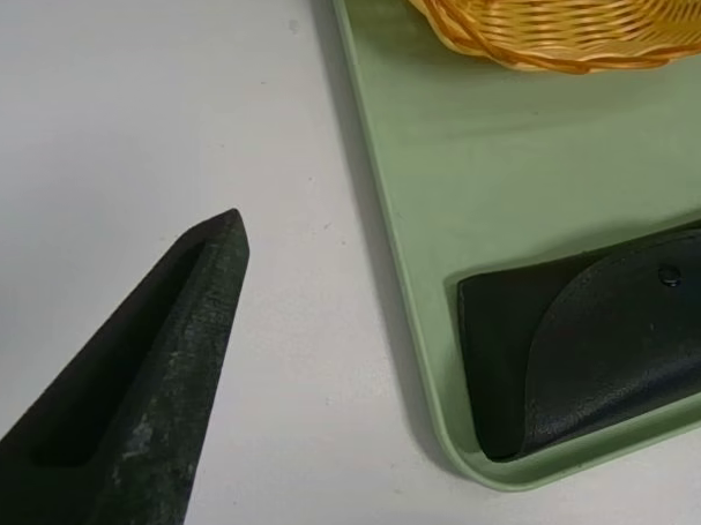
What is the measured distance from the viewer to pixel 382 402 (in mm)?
292

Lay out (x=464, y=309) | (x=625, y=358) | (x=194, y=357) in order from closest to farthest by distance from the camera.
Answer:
(x=194, y=357)
(x=625, y=358)
(x=464, y=309)

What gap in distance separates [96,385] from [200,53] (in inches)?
8.92

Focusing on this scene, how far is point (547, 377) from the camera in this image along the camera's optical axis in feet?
0.878

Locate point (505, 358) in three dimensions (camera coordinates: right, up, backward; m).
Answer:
(0.059, -0.036, -0.276)

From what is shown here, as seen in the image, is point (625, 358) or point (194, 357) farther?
point (625, 358)

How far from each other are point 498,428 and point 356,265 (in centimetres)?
8.3

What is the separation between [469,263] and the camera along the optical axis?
0.304m

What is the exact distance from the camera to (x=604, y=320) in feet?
0.907

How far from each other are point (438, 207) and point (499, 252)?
3.2cm

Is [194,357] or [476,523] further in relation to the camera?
[476,523]

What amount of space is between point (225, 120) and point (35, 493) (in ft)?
0.754

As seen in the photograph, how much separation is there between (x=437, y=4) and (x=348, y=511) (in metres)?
0.191

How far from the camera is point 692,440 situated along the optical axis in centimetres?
31.9

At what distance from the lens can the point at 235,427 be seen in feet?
0.917

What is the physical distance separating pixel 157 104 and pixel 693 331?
8.81 inches

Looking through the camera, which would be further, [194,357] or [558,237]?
[558,237]

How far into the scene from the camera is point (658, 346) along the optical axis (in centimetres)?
27.6

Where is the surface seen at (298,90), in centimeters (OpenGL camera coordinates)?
(-1.9, 6.8, -30.0)

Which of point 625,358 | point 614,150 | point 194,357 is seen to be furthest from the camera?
point 614,150

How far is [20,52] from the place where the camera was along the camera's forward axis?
28.0 cm

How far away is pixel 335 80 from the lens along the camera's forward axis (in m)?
0.304

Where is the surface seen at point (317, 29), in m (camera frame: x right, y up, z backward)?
(-0.012, 0.094, -0.304)
